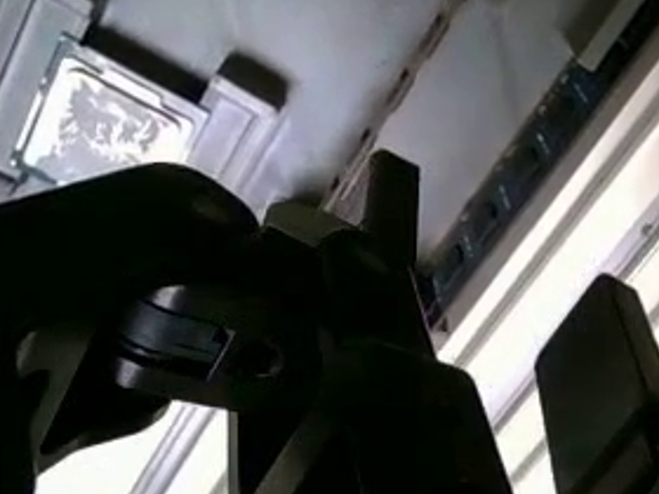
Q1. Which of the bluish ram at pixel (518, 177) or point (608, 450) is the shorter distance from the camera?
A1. point (608, 450)

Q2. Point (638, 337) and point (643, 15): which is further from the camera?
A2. point (643, 15)

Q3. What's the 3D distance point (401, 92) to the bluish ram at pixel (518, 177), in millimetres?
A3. 36 millimeters

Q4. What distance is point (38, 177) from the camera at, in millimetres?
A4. 242 millimeters

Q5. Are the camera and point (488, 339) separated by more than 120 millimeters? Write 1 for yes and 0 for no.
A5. 1

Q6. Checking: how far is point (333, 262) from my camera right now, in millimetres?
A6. 114 millimeters

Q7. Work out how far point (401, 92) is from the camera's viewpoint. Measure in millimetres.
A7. 231 millimeters

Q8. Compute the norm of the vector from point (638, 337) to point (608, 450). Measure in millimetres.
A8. 20 millimeters

